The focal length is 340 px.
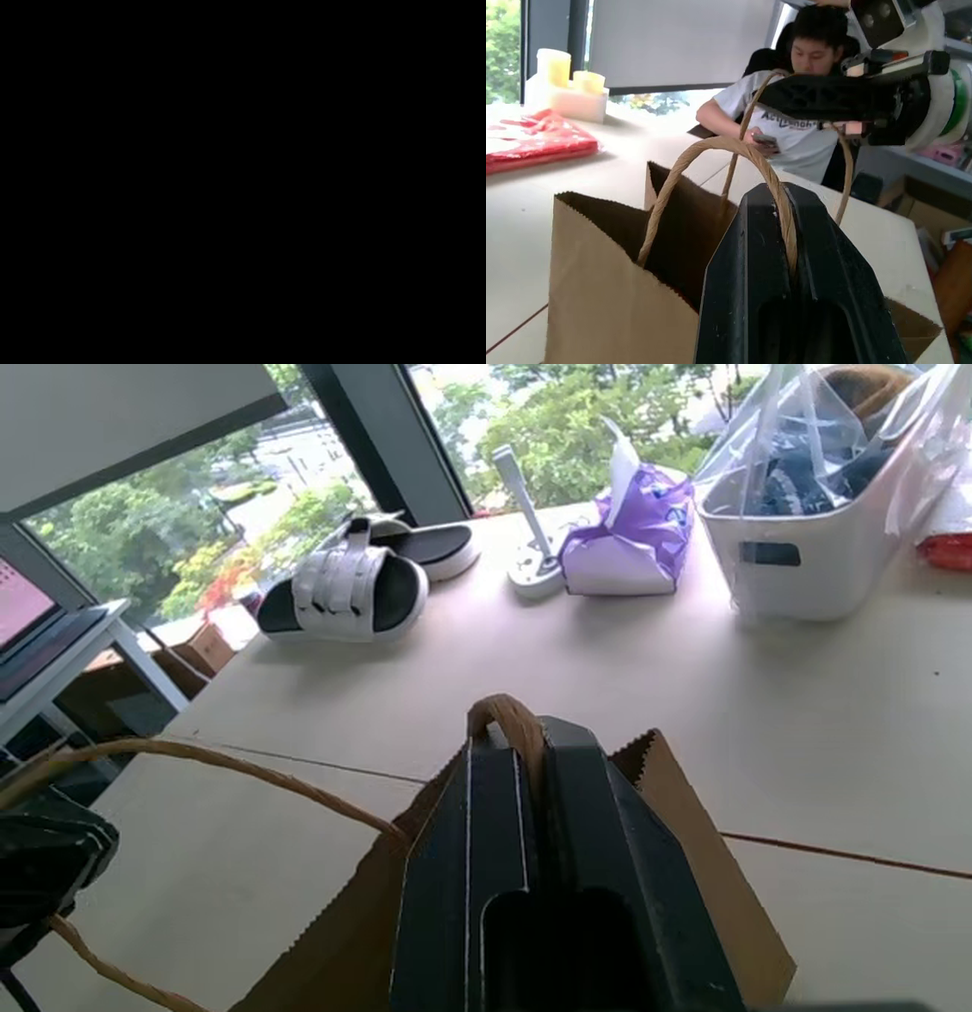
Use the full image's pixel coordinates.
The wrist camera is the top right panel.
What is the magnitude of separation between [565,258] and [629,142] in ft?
1.713

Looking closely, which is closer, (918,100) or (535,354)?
(918,100)

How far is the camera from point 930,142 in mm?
227

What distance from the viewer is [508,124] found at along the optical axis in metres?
0.526

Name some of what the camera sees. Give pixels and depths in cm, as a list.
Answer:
- seated person [816, 55]: 103.9 cm

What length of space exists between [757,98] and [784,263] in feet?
0.520

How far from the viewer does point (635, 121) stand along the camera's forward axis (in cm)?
76.5

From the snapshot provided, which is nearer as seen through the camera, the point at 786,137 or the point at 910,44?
the point at 910,44

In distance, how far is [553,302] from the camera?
0.626ft

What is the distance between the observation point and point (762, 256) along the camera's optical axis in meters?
0.062

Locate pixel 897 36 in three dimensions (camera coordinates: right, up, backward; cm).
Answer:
(11.6, 10.1, -22.6)

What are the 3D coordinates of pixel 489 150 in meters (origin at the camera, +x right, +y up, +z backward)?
(-0.314, 0.042, -0.450)

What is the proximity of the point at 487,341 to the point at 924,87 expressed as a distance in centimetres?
35.9

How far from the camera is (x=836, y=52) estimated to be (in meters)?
1.046

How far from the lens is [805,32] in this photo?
101.7cm

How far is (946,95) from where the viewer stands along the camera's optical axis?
0.695 ft

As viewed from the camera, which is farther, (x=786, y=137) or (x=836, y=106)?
(x=786, y=137)

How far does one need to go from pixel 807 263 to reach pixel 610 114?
770 millimetres
